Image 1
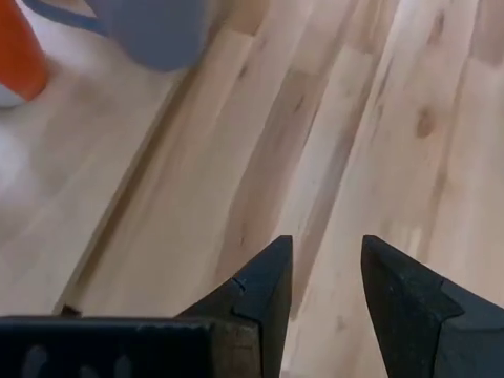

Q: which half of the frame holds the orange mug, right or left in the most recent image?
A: left
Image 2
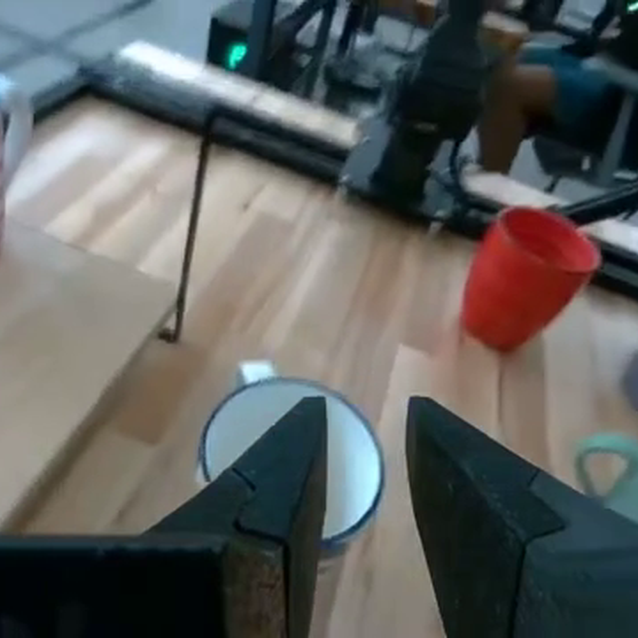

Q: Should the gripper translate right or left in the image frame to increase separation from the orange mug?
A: left
